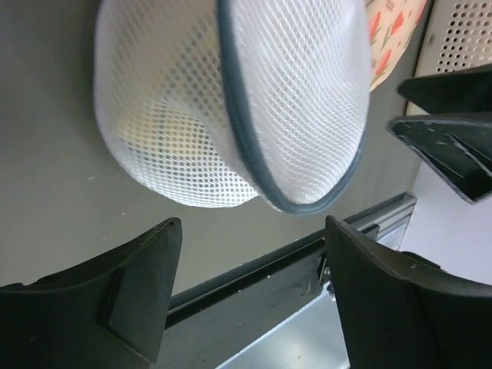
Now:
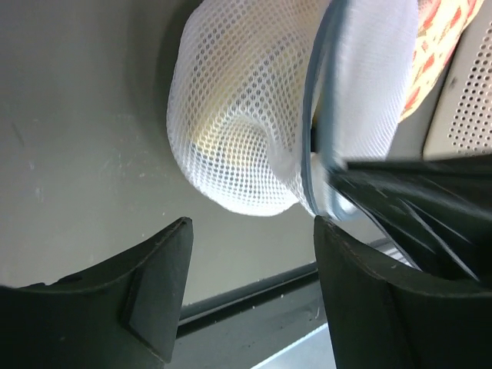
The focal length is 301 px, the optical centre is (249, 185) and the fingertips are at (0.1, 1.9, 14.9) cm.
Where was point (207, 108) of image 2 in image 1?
[136, 98]
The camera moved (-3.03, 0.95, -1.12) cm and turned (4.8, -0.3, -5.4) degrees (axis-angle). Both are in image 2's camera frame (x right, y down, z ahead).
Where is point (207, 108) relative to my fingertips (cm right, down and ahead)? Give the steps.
In image 1: (136, 98)
Lens distortion: small
Without the rotation = (136, 98) rotated by (-4.8, 0.3, 5.4) degrees = (148, 115)
Disparity in x = 148 − 207 = -59 px
Pixels from centre = 148 − 249 = -101 px
Depth = (focal length × move right − pixels from centre × move ahead) ÷ disparity = (301 × (-3.03) − (-101) × (-1.12)) ÷ (-59) = (-912.03 − 113.12) ÷ (-59) = -1025.15 ÷ (-59) = 17.4 cm
Right of the camera = (x − centre x) × depth ÷ focal length = (207 − 249) × 17.4 ÷ 301 = -2.4 cm
Down from the camera = (y − centre y) × depth ÷ focal length = (108 − 185) × 17.4 ÷ 301 = -4.5 cm
From the fingertips = (right, down, depth) − fingertips = (-2.4, -4.5, 17.4) − (0.1, 1.9, 14.9) = (-2.5, -6.4, 2.5) cm
Between the fingers? no
